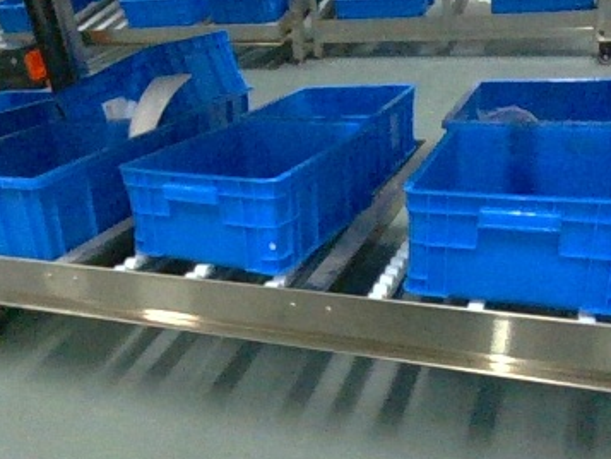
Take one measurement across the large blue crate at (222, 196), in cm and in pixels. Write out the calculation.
True size ≈ 44.5 cm
Edge pixels: (130, 196), (355, 196)
Size in the image = 355 - 130 = 225 px
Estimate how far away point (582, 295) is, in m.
0.973
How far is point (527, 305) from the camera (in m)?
1.085
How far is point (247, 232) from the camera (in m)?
1.168
